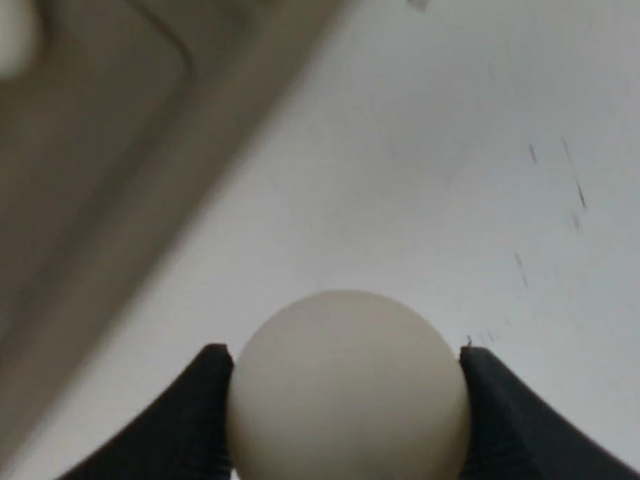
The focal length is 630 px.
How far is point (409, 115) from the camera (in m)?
0.256
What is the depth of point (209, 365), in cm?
10.6
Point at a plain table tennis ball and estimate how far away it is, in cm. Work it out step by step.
Location: (349, 398)
Edge pixels: (230, 385), (464, 385)
Apparent size = 464 - 230 = 234 px
True size ~ 3.7 cm
Depth = focal length * true size / apparent size = 630 * 3.7 / 234 = 10.0 cm
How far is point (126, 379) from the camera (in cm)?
24.2
